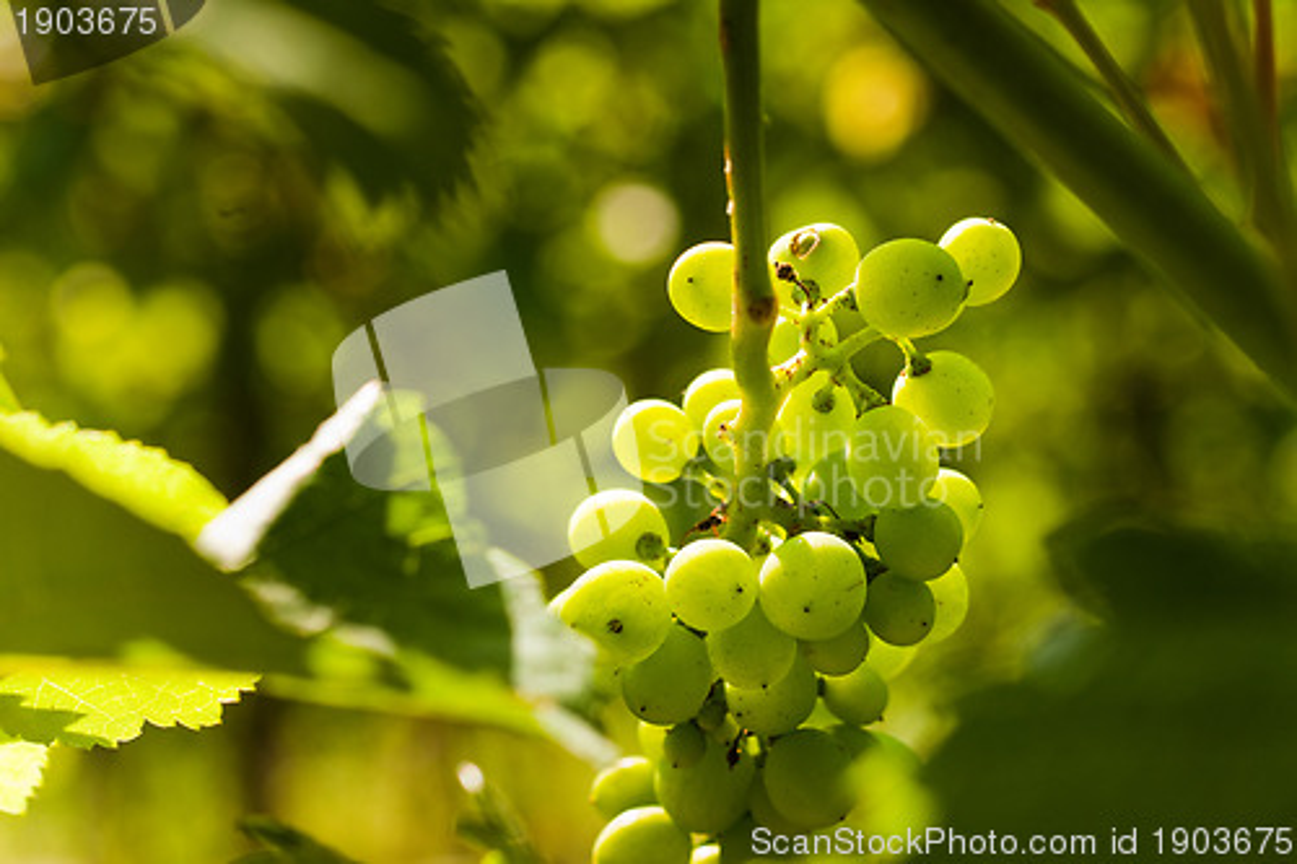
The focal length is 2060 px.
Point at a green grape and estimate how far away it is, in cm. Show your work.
Location: (618, 608)
Edges: (564, 592), (670, 626)
Apparent size = sqrt((670 - 564)^2 + (626 - 592)^2) = 111 px
Actual size: about 1.8 cm
Depth = focal length * actual size / apparent size = 2060 * 1.8 / 111 = 33.4 cm
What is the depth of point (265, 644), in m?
0.243
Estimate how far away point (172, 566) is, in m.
0.258
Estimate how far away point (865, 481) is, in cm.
33.3
